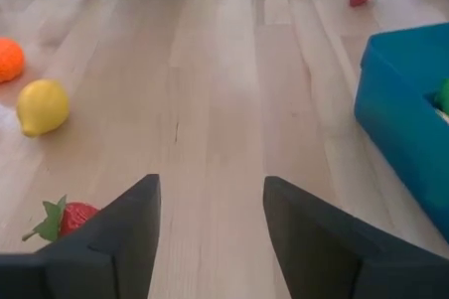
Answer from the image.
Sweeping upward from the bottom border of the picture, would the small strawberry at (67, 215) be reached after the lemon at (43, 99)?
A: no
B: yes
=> A
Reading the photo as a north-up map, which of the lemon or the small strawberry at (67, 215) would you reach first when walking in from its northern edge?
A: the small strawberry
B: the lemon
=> B
